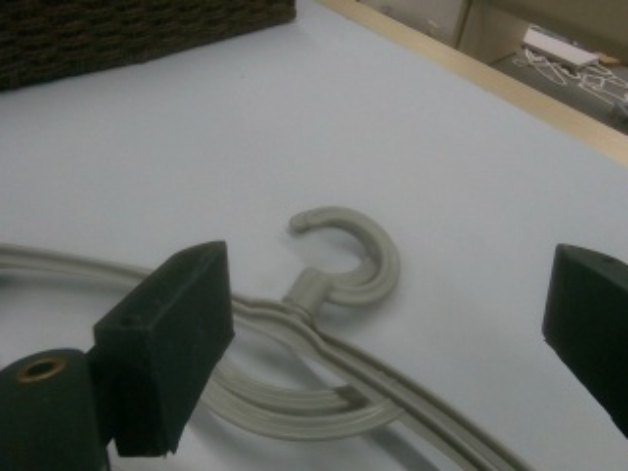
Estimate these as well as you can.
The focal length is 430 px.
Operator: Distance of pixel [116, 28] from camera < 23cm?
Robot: No
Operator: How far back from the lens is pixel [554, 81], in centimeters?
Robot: 198cm
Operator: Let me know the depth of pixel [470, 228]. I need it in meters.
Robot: 0.28m
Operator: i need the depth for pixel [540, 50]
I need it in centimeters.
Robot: 216cm
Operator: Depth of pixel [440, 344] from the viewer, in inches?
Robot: 9in
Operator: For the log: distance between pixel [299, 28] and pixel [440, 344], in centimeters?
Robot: 40cm
